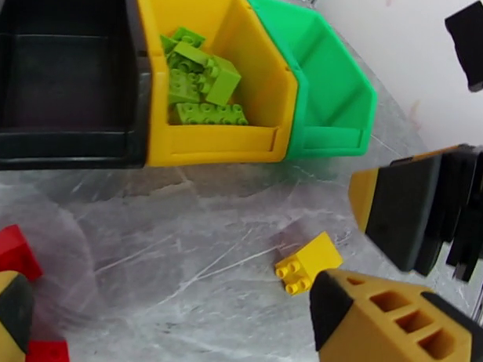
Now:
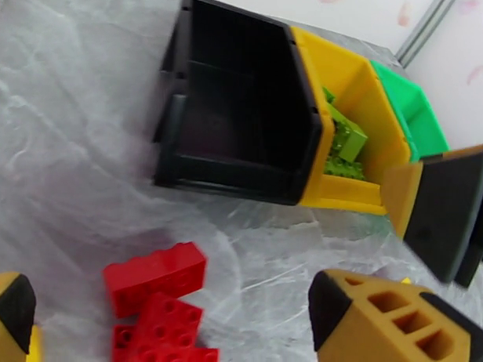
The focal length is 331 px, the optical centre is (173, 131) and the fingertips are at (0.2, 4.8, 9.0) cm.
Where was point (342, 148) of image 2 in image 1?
[209, 92]
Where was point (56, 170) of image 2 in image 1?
out of view
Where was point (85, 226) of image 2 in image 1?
out of view
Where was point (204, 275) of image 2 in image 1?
[35, 259]
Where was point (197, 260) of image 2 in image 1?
[17, 243]
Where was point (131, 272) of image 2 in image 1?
out of view
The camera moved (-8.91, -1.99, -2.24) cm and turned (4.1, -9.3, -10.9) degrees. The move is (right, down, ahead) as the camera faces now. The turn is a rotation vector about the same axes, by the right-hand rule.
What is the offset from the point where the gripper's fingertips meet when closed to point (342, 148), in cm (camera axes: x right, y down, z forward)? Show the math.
Same point in image 1: (209, 92)
Lens distortion: too large to triangulate
Depth ≈ 29.0 cm
Right of the camera ≈ 16.5 cm
Down from the camera ≈ 1.7 cm
From the fingertips = (right, down, depth) − fingertips = (16.5, 1.7, 29.0) − (0.2, 4.8, 9.0) = (16.3, -3.1, 20.0) cm
Between the fingers? no
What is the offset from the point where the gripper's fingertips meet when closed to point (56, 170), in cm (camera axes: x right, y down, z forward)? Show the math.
Same point in image 1: out of view, so can't triangulate
Depth ≈ 24.2 cm
Right of the camera ≈ -9.0 cm
Down from the camera ≈ 3.0 cm
From the fingertips = (right, down, depth) − fingertips = (-9.0, 3.0, 24.2) − (0.2, 4.8, 9.0) = (-9.2, -1.8, 15.2) cm
Between the fingers? no
